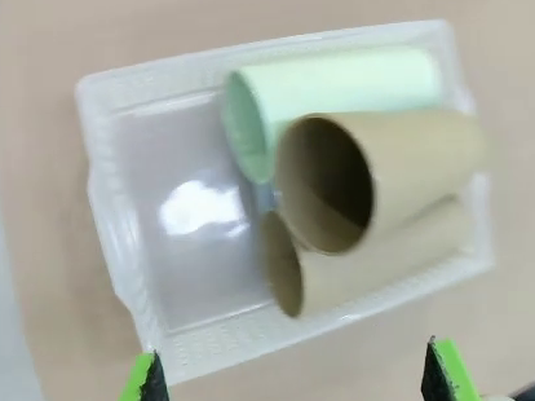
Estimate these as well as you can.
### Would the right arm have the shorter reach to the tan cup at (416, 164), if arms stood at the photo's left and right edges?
yes

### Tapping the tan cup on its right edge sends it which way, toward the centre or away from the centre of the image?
toward the centre

